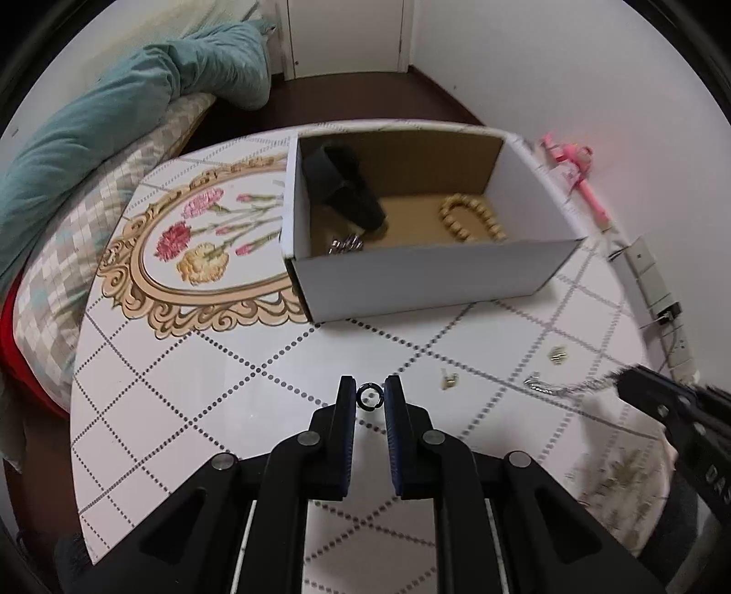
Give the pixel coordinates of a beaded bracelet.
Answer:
[473,219]

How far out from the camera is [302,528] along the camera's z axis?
0.04 meters

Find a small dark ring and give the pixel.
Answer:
(370, 396)

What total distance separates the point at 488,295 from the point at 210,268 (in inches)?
8.48

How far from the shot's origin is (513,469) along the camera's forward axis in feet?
0.18

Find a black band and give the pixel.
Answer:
[346,187]

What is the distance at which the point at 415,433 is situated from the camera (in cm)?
7.7

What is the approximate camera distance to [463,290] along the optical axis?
17.3 centimetres

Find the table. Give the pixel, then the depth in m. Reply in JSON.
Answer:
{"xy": [182, 379], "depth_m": 0.161}

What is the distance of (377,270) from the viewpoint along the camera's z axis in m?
0.14

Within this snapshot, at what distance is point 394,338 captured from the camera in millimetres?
180

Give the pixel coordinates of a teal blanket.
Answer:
(136,114)

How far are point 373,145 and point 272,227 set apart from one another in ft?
0.35

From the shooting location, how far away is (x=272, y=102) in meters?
1.27

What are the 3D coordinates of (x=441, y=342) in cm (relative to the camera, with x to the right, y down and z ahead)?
(4.8, 2.1, 17.9)

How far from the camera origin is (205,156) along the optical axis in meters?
0.28

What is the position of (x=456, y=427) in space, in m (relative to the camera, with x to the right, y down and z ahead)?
(0.054, 0.071, 0.155)

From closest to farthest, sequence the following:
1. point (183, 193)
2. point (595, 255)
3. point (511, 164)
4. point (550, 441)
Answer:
point (550, 441) → point (511, 164) → point (595, 255) → point (183, 193)

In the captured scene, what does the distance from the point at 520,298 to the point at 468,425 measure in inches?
4.17

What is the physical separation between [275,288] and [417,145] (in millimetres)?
155

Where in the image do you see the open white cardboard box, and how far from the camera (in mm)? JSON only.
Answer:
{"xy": [424, 270], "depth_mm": 143}

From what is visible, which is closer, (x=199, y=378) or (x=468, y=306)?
(x=199, y=378)
